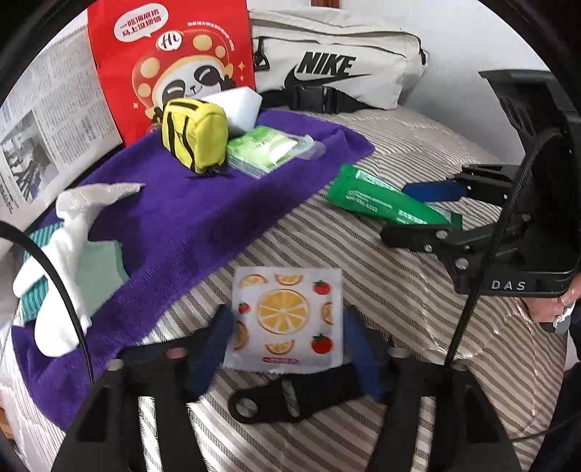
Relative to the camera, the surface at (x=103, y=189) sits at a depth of 14.8 cm.
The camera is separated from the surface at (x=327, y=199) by 16.6 cm.
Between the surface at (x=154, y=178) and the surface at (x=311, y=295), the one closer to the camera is the surface at (x=311, y=295).
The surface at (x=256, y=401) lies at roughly 9.8 cm from the camera.
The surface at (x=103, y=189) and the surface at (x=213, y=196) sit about 11.2 cm from each other.
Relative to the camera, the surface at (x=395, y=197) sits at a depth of 16.6 cm.
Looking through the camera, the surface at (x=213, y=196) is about 17.9 cm away.
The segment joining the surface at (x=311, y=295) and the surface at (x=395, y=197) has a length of 11.0 cm.
